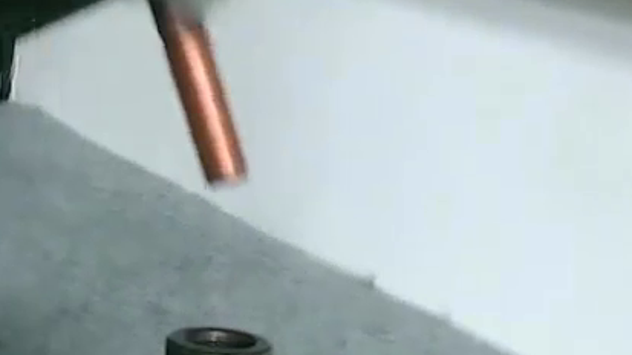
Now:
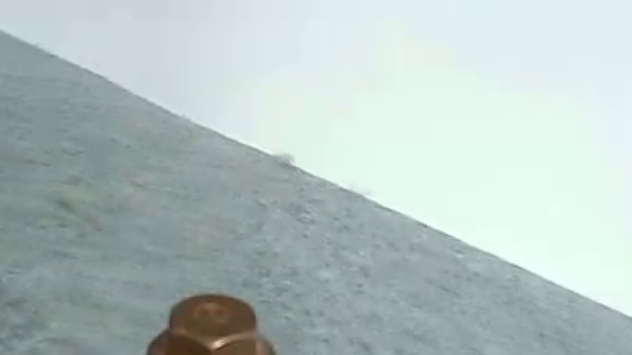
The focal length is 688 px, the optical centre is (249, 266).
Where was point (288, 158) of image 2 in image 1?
[372, 278]
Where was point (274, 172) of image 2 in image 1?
[358, 291]
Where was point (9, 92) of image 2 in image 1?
[110, 204]
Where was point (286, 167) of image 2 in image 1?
[370, 288]
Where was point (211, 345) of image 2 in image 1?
moved
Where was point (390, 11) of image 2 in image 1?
[478, 143]
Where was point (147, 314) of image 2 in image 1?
out of view
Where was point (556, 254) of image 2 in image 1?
out of view
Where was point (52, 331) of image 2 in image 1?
out of view
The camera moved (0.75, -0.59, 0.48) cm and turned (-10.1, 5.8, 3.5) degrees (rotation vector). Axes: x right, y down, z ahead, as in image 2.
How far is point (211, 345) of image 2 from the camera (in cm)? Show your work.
In image 1: it moved, so can't triangulate
Depth by eye ≈ 11.2 cm
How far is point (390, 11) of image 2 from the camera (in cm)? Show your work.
In image 1: (478, 143)
Lens distortion: small
With the camera's turn undone = (478, 143) rotated by (10.1, -5.8, -3.5) degrees = (400, 6)
Parallax in x = 400 - 390 = 10 px
Pixels from centre = 400 - 249 = 151 px
Depth = (focal length · move right - pixels from centre · move ahead) / parallax = (688 · 0.75 - 151 · 0.48) / 10 = (516 - 72.48) / 10 = 443.52 / 10 = 44.4 cm
